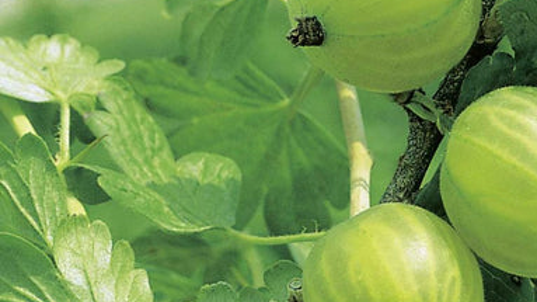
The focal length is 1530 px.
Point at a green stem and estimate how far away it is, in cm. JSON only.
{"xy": [355, 148], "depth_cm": 22.4}
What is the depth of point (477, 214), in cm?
17.9
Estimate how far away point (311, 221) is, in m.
0.252
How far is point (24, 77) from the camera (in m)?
0.224
